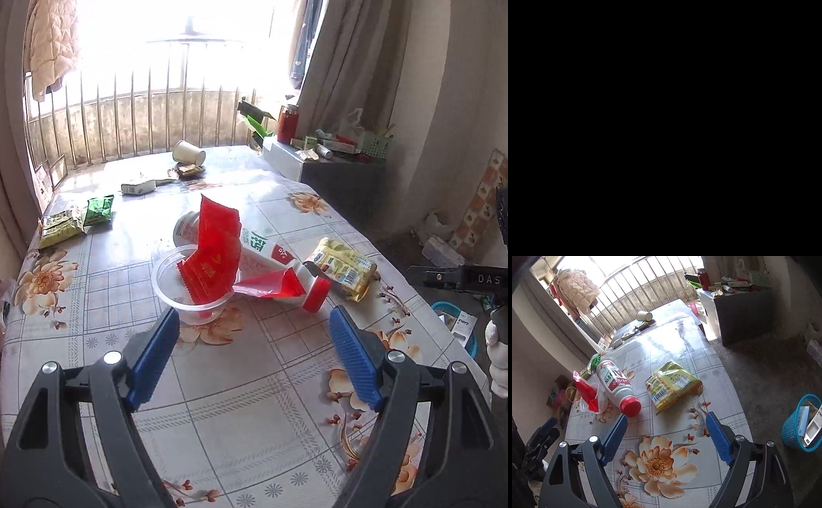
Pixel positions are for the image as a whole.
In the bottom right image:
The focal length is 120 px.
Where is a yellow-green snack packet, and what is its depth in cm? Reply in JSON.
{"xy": [671, 385], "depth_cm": 20.9}
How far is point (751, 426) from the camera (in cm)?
48.1
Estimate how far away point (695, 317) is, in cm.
43.7
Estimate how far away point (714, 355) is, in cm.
23.3
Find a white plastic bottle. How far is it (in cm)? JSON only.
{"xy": [616, 385], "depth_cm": 22.8}
